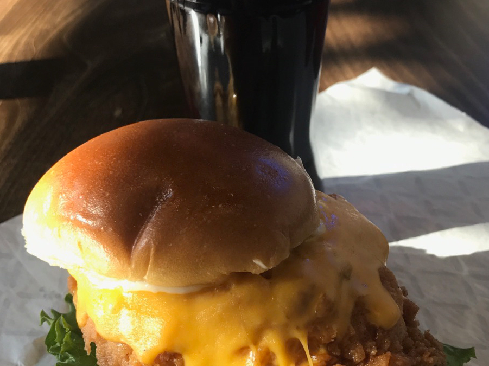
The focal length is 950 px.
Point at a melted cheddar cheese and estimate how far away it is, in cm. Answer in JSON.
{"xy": [253, 307], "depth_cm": 32.4}
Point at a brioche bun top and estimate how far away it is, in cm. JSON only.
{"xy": [171, 205], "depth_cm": 31.7}
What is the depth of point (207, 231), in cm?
31.4
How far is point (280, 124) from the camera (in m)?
0.456
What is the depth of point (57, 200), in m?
0.327
